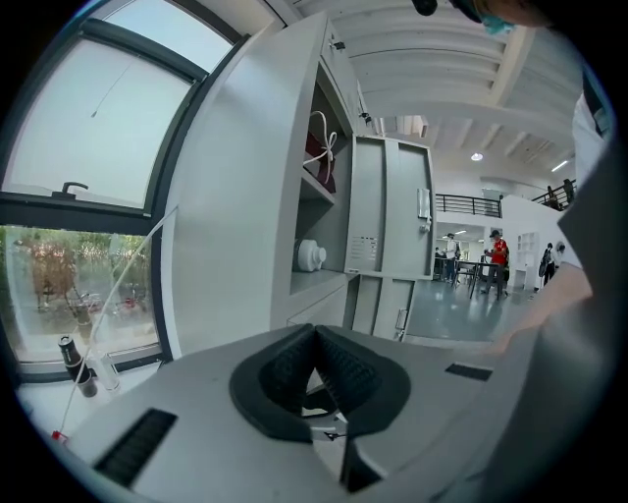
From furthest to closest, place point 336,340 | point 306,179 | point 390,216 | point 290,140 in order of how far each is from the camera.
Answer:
point 390,216
point 306,179
point 290,140
point 336,340

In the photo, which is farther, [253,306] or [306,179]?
[306,179]

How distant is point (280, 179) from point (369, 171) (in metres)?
0.351

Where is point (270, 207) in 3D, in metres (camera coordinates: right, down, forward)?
(-0.043, -0.042, 0.143)

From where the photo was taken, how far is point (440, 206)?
4752mm

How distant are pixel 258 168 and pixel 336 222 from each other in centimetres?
29.8

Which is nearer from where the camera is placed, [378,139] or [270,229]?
[270,229]

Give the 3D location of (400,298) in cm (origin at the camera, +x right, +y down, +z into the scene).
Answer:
(40.1, 22.3, 59.9)

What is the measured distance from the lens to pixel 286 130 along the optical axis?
142 mm

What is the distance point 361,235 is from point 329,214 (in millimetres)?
112

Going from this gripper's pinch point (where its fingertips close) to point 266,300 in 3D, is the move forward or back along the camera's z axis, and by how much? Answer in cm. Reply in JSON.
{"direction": "forward", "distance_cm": 3.0}

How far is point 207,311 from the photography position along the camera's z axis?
6.53 inches

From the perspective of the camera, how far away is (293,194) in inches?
6.14

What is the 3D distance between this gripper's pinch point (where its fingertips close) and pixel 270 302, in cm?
5.8

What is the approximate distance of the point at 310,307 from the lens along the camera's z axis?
0.706 ft

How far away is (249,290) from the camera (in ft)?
0.478

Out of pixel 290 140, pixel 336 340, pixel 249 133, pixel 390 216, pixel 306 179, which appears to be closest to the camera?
pixel 336 340

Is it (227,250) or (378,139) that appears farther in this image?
(378,139)

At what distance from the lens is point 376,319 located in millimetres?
612

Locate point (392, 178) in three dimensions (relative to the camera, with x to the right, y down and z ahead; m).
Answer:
(0.228, -0.202, 0.369)

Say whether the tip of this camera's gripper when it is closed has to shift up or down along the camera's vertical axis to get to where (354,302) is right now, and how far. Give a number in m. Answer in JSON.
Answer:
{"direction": "down", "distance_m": 0.192}

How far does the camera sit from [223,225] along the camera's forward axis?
0.162 meters

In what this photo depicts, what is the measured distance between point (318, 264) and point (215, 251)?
230mm

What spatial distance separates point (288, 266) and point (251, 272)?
0.132 ft

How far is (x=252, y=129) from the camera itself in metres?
0.162

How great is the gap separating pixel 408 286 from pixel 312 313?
0.577m

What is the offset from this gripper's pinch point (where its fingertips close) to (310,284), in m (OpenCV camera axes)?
(-0.012, 0.004, 0.126)
